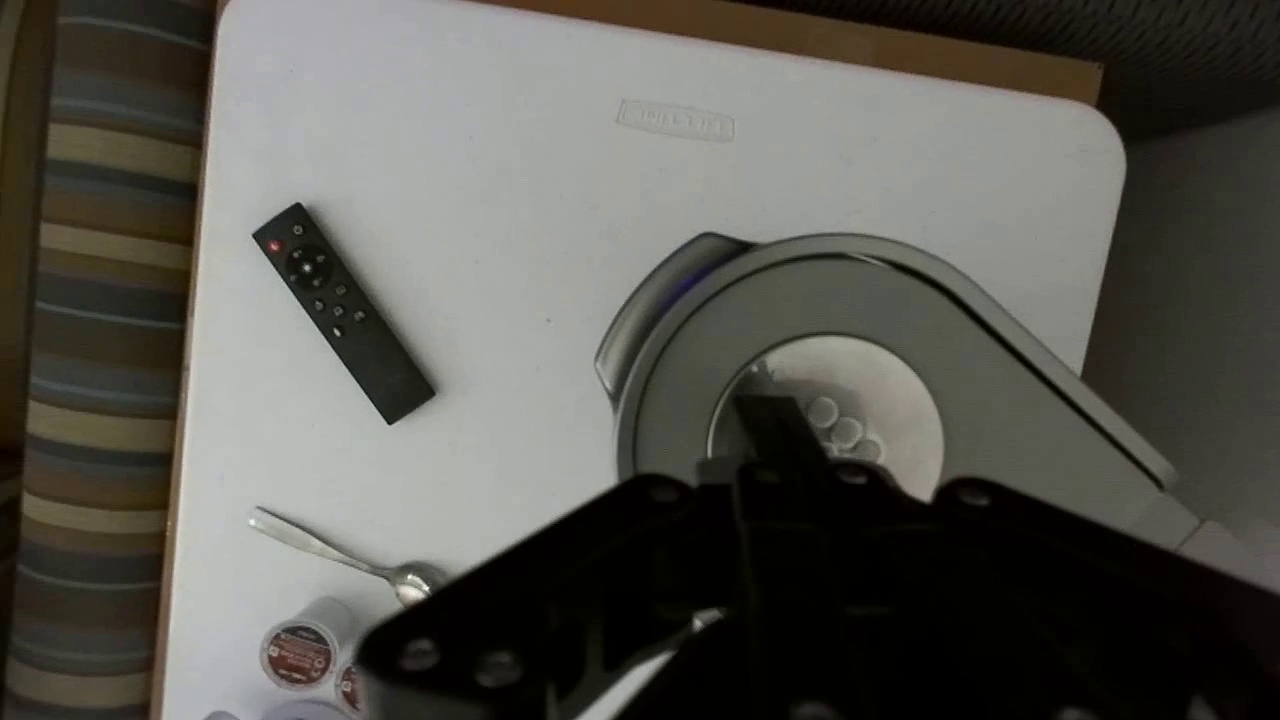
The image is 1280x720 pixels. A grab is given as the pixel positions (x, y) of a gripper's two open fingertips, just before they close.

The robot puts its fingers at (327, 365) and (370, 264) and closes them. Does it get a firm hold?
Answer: Yes

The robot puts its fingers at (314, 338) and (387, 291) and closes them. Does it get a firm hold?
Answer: Yes

